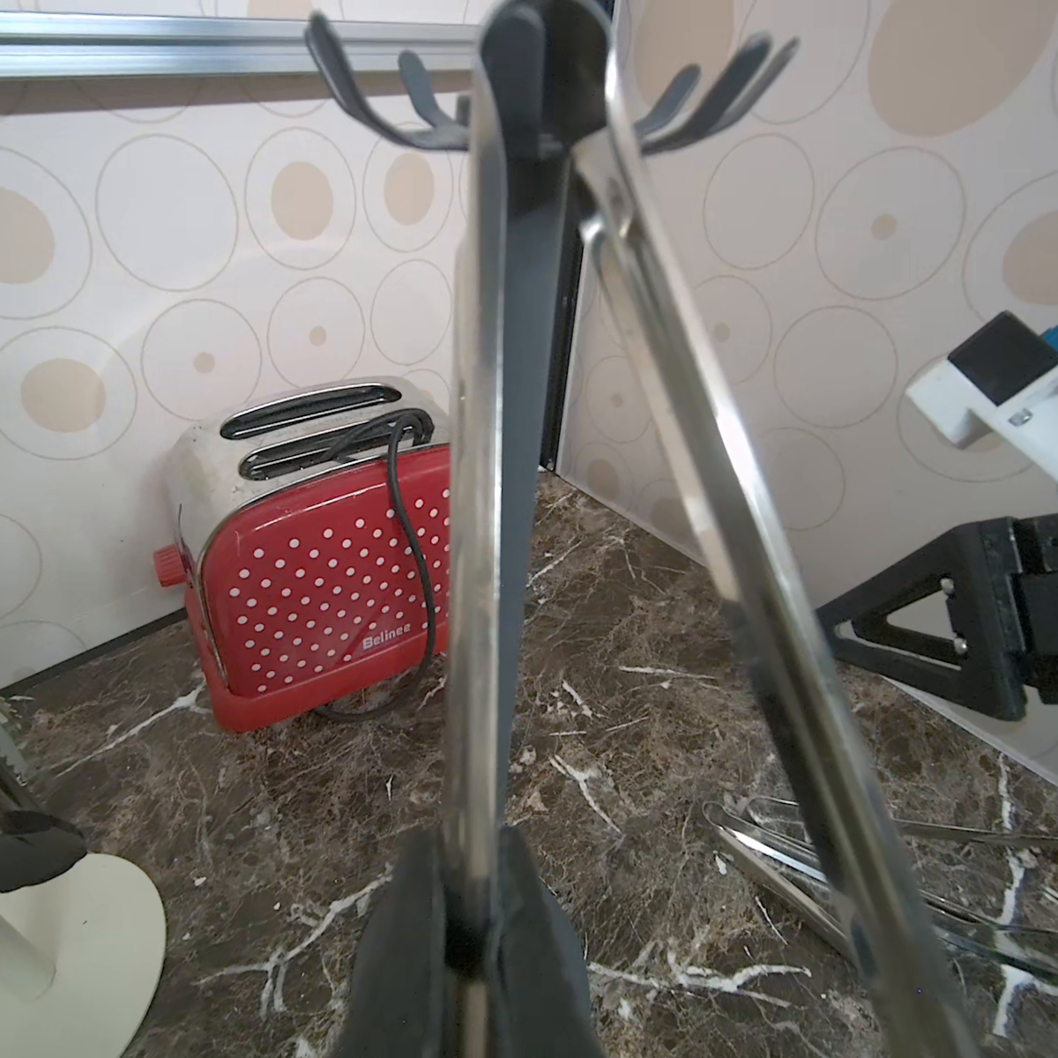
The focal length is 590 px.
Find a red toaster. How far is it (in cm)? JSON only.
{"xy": [301, 570], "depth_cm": 41.7}
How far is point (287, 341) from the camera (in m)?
0.57
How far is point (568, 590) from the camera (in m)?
0.61
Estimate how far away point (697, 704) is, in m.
0.51
